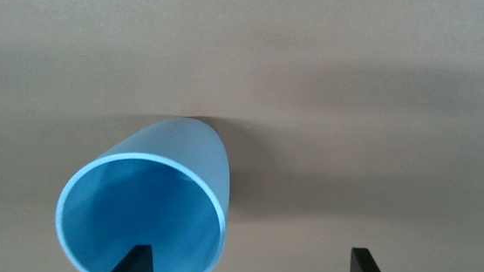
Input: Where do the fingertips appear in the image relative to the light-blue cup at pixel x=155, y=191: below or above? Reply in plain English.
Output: In the image, the fingertips are below the light-blue cup at pixel x=155, y=191.
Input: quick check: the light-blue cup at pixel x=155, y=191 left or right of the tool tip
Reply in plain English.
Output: In this image, the light-blue cup at pixel x=155, y=191 sits on the gripper's left.
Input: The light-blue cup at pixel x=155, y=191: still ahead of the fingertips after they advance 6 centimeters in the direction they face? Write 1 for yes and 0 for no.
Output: 1
